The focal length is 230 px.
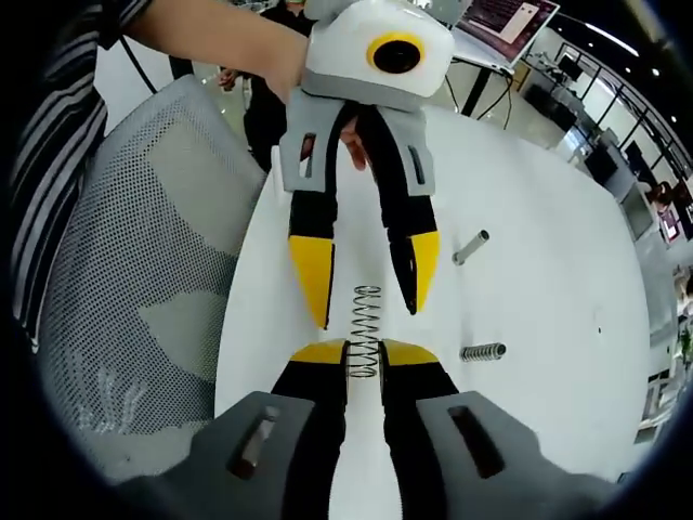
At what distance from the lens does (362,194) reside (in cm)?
29.1

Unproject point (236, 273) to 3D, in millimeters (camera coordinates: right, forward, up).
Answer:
(-125, 218, -24)

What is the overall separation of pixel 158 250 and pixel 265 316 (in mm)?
123

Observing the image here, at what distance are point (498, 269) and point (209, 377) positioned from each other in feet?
1.248

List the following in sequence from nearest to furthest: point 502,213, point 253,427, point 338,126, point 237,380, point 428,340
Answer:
point 253,427
point 338,126
point 237,380
point 428,340
point 502,213

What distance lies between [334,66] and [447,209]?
261mm

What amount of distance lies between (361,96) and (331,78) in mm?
21

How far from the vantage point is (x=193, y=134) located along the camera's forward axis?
168mm

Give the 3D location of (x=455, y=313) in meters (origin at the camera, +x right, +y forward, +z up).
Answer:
(0.109, 0.228, -0.069)

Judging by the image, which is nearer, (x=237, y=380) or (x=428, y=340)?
(x=237, y=380)

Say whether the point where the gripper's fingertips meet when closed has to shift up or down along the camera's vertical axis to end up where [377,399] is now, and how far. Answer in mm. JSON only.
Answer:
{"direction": "down", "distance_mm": 74}

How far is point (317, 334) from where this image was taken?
201mm

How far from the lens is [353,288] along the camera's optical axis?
0.228 metres

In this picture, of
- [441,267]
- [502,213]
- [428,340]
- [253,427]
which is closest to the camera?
[253,427]

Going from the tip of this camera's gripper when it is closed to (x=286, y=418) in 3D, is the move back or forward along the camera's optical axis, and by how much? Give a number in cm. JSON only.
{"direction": "back", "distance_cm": 7.7}

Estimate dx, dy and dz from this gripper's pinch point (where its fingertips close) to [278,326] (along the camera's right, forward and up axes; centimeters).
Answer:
(-7.6, 7.3, -1.0)

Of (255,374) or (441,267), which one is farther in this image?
(441,267)

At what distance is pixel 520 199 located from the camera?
1.156 ft

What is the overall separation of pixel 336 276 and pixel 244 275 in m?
0.097

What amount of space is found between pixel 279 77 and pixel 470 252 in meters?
0.251

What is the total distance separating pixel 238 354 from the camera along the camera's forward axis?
7.03 inches

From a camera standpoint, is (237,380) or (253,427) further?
(237,380)

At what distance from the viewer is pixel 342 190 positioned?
0.953 ft

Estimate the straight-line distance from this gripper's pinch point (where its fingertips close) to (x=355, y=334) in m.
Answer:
0.083

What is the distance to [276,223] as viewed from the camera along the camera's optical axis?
253 millimetres

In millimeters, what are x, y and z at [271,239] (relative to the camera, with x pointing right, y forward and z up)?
(-93, 242, 12)

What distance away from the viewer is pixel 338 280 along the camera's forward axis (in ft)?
0.756
